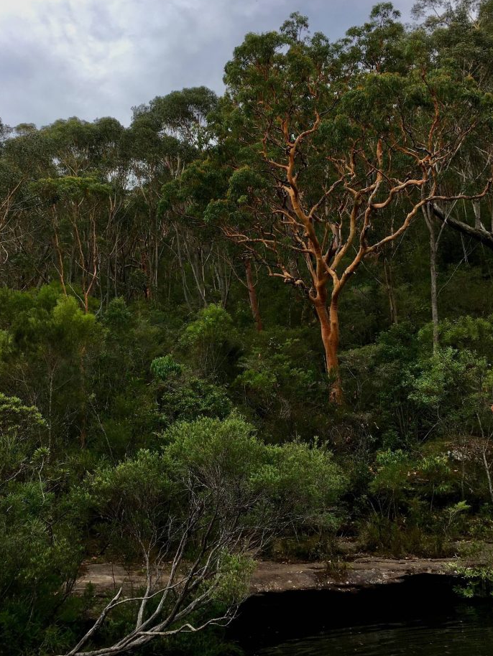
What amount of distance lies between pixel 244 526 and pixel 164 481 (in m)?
1.94

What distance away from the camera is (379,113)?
63.1 feet

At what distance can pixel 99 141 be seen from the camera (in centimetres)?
3413

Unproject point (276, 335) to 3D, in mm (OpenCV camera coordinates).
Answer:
(1288, 323, 24966)

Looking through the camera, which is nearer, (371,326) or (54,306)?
(54,306)

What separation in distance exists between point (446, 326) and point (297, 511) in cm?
1128

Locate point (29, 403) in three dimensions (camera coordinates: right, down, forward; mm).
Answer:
(-6740, 2327, 18020)

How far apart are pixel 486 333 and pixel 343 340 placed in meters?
8.22

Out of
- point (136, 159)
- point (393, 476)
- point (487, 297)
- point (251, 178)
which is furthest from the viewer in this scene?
point (136, 159)

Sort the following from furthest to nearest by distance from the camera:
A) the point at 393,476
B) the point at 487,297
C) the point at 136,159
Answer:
1. the point at 136,159
2. the point at 487,297
3. the point at 393,476

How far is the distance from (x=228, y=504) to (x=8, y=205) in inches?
789

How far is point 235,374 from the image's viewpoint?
2309cm

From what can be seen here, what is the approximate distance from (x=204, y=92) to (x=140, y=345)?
15930 millimetres

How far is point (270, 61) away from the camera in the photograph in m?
21.7

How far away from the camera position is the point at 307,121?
2300cm

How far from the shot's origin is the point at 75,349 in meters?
19.4

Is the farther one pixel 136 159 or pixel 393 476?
pixel 136 159

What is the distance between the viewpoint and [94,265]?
104 feet

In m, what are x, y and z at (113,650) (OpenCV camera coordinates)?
(-2.05, 4.97, 8.97)

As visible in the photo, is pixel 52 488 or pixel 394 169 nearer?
pixel 52 488

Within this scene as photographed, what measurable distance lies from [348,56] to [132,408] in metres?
15.2

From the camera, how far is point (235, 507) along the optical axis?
10958mm

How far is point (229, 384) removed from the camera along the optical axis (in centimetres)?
2211
